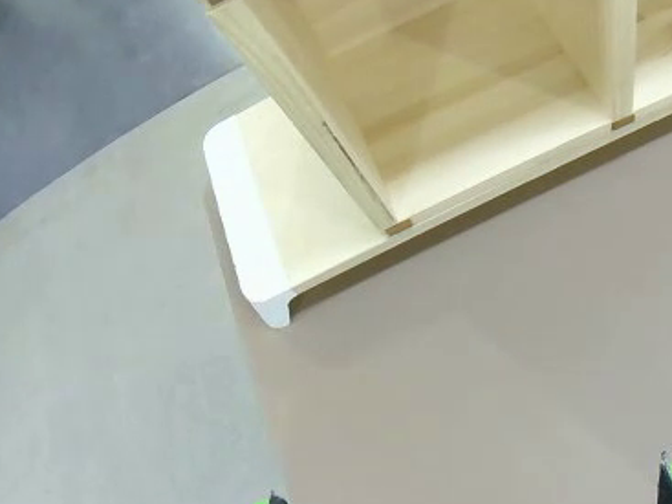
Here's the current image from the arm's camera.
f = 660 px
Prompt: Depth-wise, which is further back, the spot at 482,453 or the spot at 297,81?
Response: The spot at 482,453

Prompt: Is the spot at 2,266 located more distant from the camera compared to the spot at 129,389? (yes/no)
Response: Yes

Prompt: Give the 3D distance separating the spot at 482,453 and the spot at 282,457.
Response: 16.7 cm

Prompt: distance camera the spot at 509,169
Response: 48.2 cm

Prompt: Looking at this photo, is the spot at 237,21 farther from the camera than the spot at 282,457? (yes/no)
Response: No

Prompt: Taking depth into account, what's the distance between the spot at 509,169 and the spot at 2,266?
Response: 190.7 cm

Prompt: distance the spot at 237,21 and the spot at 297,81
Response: 6.2 cm

